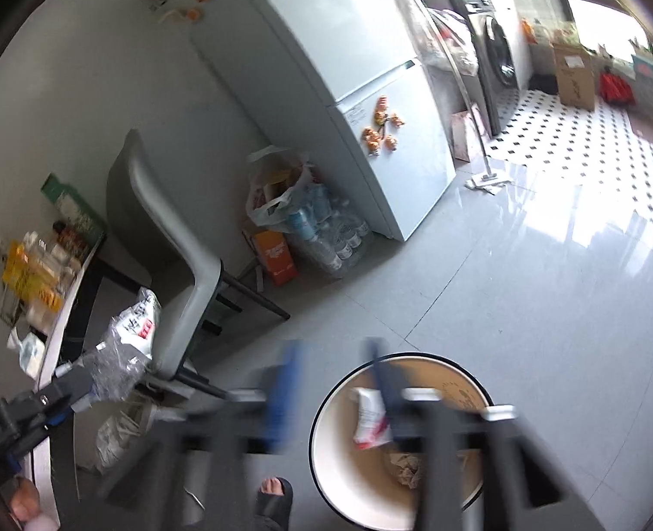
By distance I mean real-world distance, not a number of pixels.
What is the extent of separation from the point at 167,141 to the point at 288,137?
487 millimetres

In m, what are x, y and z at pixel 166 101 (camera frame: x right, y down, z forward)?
(-0.621, -0.644, 0.747)

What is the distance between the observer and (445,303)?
76.2 cm

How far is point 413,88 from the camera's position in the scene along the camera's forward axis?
0.719 m

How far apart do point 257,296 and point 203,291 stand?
0.262 meters

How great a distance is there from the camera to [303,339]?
3.082 feet

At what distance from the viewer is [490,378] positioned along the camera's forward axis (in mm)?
559

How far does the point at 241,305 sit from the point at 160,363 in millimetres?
662

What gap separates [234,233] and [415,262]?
78.0 cm

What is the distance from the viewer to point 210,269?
725 millimetres

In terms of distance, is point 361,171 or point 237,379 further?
point 237,379

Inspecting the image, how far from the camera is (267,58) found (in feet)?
1.888

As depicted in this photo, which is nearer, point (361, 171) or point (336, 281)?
point (361, 171)

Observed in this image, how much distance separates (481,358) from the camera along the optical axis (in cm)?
60.6

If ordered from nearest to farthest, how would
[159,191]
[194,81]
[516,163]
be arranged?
[159,191]
[194,81]
[516,163]

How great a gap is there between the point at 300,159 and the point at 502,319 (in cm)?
88.8

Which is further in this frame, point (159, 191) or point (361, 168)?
point (361, 168)

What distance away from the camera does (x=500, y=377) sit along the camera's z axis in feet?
1.795

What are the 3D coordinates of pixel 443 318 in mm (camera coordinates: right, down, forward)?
(353, 157, 735)

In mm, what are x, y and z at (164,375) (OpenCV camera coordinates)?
(-433, 285, 565)

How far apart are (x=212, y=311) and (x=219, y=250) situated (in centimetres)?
30.6

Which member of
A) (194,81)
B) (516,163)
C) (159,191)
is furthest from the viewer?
(516,163)

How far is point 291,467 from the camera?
0.646 m
